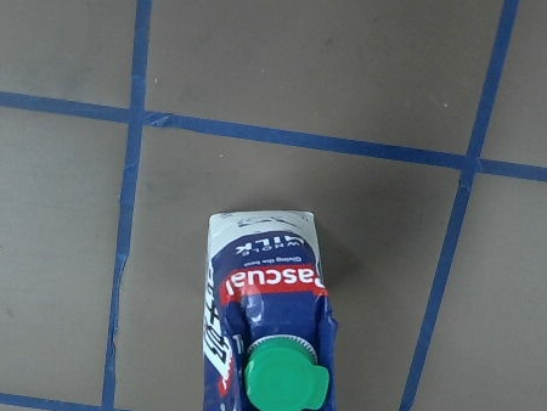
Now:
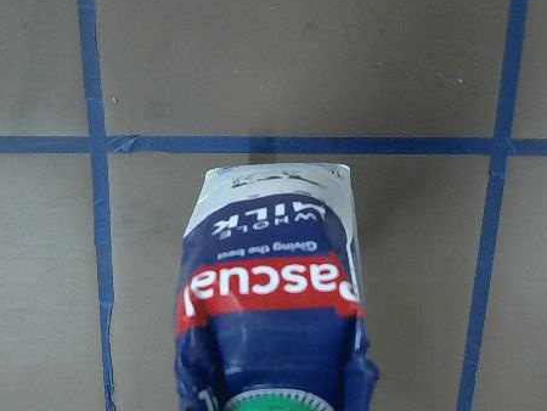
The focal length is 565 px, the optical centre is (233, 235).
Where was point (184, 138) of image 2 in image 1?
[210, 121]
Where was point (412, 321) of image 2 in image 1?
[380, 302]
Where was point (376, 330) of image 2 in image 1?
[349, 305]
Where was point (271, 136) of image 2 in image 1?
[284, 130]
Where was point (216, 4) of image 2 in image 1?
[255, 13]
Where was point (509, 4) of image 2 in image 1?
[492, 48]
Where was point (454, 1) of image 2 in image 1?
[448, 39]
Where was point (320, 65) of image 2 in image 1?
[333, 76]
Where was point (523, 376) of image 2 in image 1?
[465, 359]
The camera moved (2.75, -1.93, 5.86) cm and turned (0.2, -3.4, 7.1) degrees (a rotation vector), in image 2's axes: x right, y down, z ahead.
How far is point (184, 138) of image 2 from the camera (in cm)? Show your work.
In image 1: (210, 121)
Lens distortion: small
Without the rotation = (210, 121) rotated by (-0.2, 3.4, -7.1) degrees = (230, 125)
Disparity in x = 230 − 184 = 46 px
Pixels from centre = 230 − 233 = -3 px
Depth = (focal length × move right − pixels from centre × move ahead) ÷ disparity = (565 × 2.75 − (-3) × 5.86) ÷ 46 = (1553.75 − (-17.58)) ÷ 46 = 1571.33 ÷ 46 = 34.2 cm
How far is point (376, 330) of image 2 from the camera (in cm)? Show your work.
In image 1: (349, 305)
Lens distortion: small
Without the rotation = (349, 305) rotated by (-0.2, 3.4, -7.1) degrees = (392, 291)
Disparity in y = 291 − 330 = -39 px
Pixels from centre = 291 − 235 = 56 px
Depth = (focal length × move down − pixels from centre × move ahead) ÷ disparity = (565 × (-1.93) − 56 × 5.86) ÷ (-39) = (-1090.45 − 328.16) ÷ (-39) = -1418.61 ÷ (-39) = 36.4 cm
